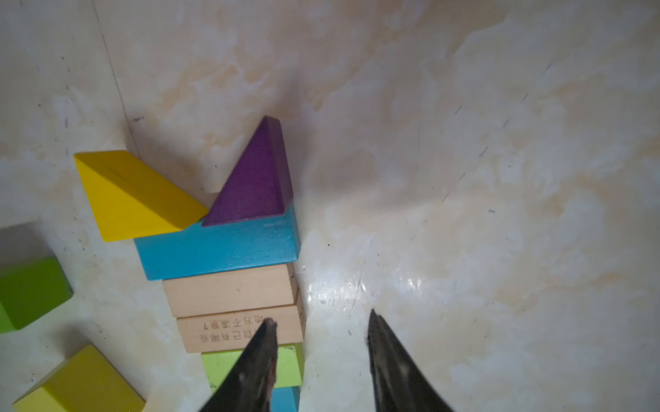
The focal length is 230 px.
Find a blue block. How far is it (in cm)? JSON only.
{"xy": [260, 242], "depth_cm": 12.6}
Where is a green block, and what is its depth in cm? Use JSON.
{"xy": [218, 362], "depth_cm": 14.6}
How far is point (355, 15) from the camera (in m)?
0.115
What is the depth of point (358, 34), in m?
0.117
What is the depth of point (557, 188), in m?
0.128
